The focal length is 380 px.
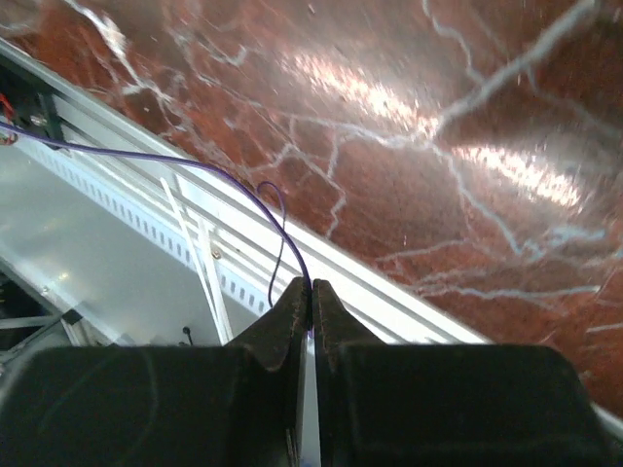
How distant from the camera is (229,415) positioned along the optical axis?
0.102 ft

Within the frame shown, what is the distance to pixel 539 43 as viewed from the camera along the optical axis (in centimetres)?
14.0

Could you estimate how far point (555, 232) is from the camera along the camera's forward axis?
17.4 cm

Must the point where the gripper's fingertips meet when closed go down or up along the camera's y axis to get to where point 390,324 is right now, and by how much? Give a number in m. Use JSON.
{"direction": "down", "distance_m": 0.044}

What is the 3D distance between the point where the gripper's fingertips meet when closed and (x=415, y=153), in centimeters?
9.1

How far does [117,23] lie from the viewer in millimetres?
252

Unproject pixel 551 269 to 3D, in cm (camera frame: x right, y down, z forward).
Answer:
(11.6, 1.6, 18.4)

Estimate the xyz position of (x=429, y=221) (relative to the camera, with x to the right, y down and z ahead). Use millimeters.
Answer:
(63, -8, 206)

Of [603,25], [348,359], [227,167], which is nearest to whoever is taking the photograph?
[348,359]

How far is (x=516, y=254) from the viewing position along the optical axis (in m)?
0.190

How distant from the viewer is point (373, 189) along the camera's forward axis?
0.705ft

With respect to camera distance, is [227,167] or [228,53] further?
[227,167]

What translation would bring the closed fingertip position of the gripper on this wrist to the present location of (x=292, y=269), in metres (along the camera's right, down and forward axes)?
(-0.011, 0.008, 0.145)

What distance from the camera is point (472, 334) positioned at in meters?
0.232

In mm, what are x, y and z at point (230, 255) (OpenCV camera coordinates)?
(-71, 16, 323)

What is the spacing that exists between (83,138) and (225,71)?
0.213 meters

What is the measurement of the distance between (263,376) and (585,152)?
0.164 m

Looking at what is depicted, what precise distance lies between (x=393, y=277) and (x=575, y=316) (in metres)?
0.098

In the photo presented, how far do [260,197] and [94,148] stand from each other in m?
0.184

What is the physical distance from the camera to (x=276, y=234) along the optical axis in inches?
11.09

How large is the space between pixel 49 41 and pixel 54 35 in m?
0.012

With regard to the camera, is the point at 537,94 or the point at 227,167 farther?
the point at 227,167

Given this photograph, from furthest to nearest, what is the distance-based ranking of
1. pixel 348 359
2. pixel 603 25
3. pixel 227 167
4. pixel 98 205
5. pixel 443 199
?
pixel 98 205 > pixel 227 167 > pixel 443 199 > pixel 603 25 > pixel 348 359

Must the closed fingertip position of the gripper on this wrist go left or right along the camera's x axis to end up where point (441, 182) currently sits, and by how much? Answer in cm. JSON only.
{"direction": "right", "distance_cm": 6.9}

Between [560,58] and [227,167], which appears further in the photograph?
[227,167]

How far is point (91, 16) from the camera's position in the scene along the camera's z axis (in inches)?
10.30

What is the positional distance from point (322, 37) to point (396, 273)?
0.141 metres
